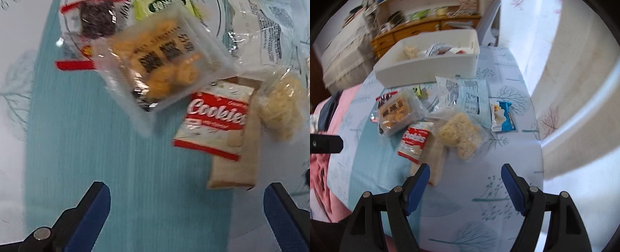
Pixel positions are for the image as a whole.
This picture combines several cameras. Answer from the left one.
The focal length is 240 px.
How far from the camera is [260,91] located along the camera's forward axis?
0.232 meters

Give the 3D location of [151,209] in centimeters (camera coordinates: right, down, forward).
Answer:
(-0.5, 8.6, 23.7)

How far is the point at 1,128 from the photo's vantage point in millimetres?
221

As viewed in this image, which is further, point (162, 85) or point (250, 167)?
point (250, 167)

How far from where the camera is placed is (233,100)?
0.762ft

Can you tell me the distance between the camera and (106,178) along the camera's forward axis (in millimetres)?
234

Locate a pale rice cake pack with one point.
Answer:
(281, 101)

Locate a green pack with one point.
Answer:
[164, 4]

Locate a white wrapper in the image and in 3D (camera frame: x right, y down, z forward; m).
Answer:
(260, 28), at (0.119, -0.114, 0.240)

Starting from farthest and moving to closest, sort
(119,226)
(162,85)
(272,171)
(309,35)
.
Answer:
1. (309,35)
2. (272,171)
3. (119,226)
4. (162,85)

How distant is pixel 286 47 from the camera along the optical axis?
23.7 cm

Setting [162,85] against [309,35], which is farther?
[309,35]

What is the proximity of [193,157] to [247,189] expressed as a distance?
77 mm

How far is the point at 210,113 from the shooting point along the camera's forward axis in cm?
23.4

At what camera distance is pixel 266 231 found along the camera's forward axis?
0.254 m

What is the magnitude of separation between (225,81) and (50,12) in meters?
0.218

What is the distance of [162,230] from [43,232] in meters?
0.183

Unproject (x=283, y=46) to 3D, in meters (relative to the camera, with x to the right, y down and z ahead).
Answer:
(0.146, -0.093, 0.237)

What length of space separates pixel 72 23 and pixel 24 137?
0.441 feet

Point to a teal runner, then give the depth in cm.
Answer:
[116,179], 23.5 cm

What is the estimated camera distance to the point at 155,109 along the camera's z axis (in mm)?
214

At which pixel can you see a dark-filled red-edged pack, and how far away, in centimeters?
(95, 16), 22.7 centimeters
